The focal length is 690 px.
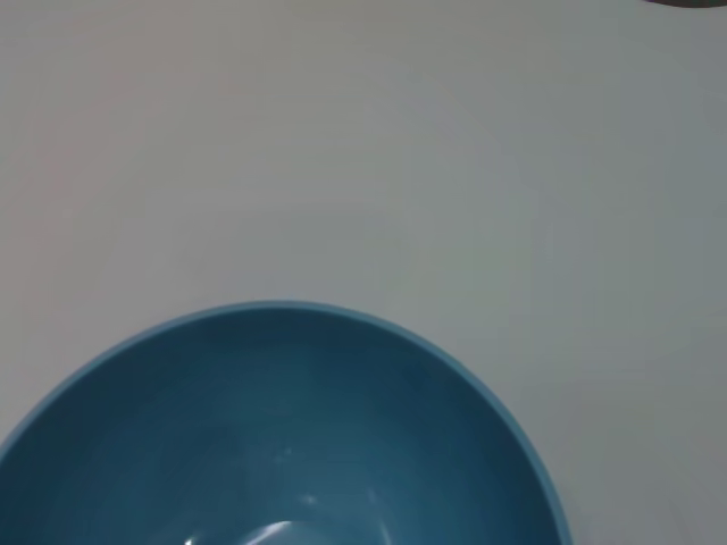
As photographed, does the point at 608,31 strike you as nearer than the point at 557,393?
No

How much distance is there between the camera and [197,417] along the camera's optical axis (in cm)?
23.9

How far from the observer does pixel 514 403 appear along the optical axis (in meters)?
0.280

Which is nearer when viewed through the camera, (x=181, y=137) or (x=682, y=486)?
(x=682, y=486)

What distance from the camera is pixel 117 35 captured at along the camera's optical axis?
0.401 metres

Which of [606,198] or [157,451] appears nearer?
[157,451]

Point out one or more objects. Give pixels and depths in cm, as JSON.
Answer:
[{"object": "bowl", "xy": [272, 443], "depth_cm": 25.6}]

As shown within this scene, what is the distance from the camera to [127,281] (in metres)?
0.312

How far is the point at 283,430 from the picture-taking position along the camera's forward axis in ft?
0.835

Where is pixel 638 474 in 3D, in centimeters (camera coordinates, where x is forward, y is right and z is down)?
(26.7, 10.3, 7.7)

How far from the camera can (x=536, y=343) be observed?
0.966 feet

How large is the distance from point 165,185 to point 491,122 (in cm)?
17.1

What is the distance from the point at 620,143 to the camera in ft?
1.170

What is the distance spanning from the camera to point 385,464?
251mm

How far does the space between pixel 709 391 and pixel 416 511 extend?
0.134m

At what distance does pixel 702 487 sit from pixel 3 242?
0.317 m

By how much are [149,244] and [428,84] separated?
0.567ft

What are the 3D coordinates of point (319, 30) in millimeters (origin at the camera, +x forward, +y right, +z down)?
(405, -30, -143)
